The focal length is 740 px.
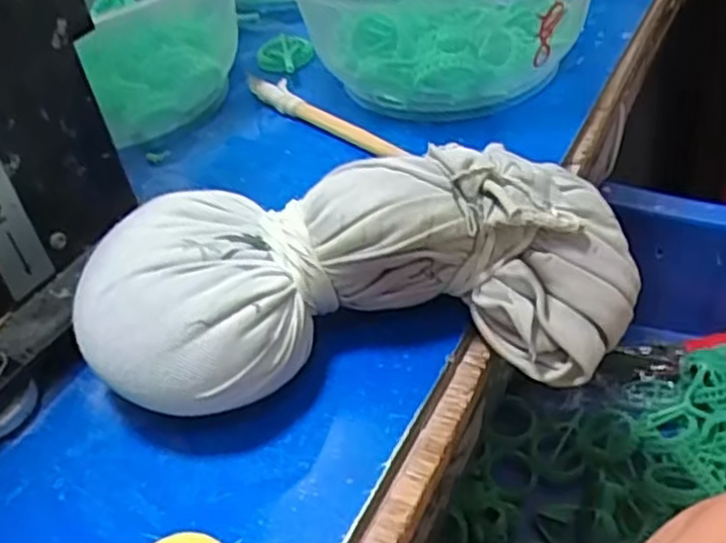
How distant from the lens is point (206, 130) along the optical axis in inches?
11.70

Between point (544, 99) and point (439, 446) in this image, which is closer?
point (439, 446)

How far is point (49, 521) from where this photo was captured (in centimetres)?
17.3

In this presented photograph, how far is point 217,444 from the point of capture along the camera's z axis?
0.182 meters

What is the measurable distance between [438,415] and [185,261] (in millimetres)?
73

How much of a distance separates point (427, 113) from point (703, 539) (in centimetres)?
18.7

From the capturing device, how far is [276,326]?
0.173 metres

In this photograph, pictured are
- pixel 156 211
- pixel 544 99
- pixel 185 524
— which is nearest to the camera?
pixel 185 524

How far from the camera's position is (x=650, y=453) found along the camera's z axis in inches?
12.51

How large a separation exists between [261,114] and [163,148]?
41mm

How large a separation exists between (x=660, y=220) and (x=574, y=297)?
168mm

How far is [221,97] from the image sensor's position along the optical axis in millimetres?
309

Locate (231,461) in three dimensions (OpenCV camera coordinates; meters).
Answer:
(-0.032, 0.046, 0.178)

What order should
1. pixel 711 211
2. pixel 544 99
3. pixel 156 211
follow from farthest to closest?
pixel 711 211
pixel 544 99
pixel 156 211

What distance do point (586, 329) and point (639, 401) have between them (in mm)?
164

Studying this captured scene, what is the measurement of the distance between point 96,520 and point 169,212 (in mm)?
75

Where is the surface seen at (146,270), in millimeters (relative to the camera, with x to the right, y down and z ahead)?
(-51, 0, 174)

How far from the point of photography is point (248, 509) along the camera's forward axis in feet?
0.553

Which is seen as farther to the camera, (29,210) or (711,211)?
(711,211)

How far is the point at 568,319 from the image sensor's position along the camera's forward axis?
0.614ft

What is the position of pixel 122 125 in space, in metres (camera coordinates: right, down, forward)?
(-0.092, -0.055, 0.283)

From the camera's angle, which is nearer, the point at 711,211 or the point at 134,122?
the point at 134,122

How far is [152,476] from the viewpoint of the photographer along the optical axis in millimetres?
178
